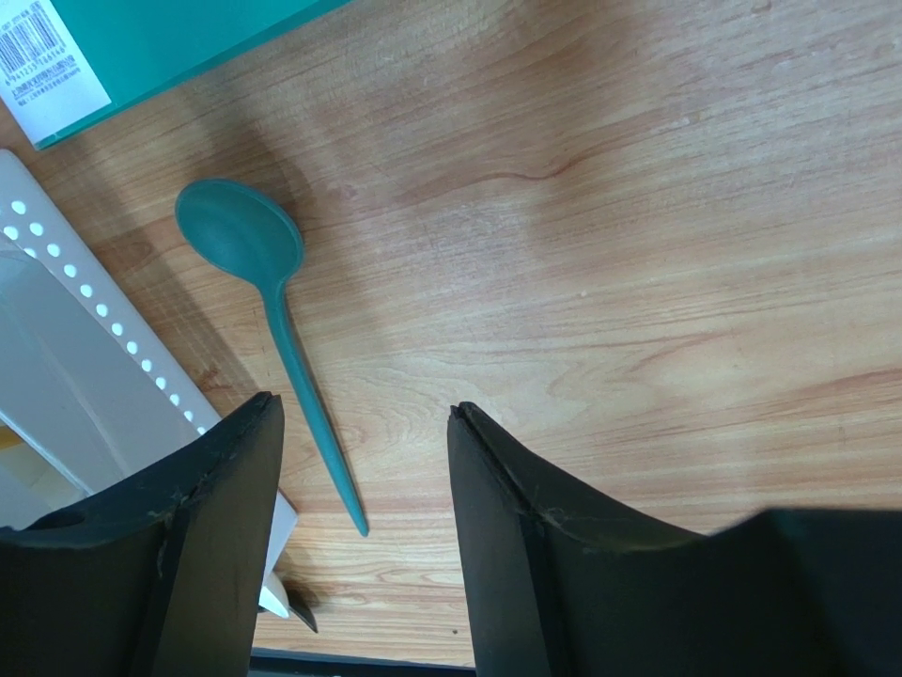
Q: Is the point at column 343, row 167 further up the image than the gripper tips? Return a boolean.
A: True
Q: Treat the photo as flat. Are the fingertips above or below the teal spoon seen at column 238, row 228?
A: Below
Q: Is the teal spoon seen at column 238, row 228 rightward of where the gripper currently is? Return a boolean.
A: False
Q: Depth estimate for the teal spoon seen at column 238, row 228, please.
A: 19.2 cm
